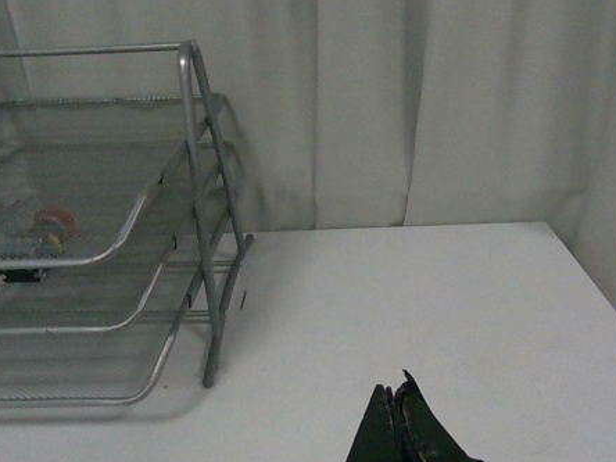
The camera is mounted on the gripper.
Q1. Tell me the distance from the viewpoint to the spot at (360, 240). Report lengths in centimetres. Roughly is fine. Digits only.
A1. 70

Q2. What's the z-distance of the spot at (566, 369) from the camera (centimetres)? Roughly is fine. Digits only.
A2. 47

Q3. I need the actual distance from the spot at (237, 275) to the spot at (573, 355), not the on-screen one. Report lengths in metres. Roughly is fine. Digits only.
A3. 0.36

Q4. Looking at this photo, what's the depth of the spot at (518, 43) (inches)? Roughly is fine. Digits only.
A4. 24

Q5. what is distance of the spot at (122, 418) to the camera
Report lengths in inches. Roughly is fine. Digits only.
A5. 18

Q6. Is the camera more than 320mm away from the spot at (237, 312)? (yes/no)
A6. yes

